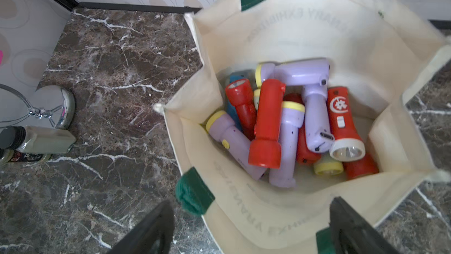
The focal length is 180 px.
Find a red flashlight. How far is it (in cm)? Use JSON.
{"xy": [265, 148], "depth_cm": 24.5}
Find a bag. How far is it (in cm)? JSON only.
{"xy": [324, 13], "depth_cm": 24.6}
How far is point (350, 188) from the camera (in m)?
0.215
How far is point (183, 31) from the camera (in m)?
0.479
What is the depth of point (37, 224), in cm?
40.9
